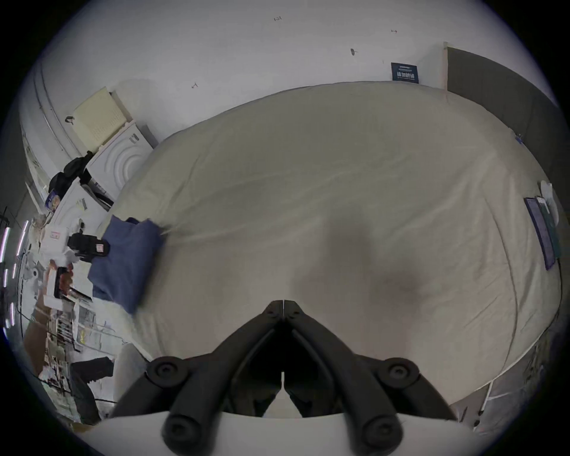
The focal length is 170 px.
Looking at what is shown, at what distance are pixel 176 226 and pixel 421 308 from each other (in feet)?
1.304

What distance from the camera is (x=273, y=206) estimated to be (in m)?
0.238

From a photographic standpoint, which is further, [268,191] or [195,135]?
[195,135]

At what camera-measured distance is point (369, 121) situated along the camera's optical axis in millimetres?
308

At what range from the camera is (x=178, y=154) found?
554mm

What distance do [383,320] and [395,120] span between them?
417 millimetres

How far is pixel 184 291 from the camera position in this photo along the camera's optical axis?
20.5 cm

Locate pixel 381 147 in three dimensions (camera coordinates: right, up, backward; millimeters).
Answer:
(173, 144, -248)

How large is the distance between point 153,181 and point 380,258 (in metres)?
0.708

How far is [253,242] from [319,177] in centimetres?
13.6

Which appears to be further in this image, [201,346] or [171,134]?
[171,134]

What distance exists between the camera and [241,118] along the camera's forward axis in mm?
563

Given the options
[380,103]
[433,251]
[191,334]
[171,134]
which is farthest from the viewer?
[171,134]

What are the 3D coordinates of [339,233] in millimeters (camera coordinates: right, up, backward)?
(63, -6, -190)

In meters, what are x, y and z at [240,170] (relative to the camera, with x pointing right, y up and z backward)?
(-0.090, 0.116, -0.317)

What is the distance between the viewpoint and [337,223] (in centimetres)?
19.7

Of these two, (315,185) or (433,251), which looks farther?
(315,185)

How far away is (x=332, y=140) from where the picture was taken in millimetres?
294

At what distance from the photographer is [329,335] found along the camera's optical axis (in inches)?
2.47

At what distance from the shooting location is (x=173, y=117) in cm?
91.4

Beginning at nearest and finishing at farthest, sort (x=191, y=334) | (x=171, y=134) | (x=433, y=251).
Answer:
(x=433, y=251), (x=191, y=334), (x=171, y=134)

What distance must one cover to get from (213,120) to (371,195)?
0.926 m

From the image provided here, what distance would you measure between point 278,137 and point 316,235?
277 millimetres
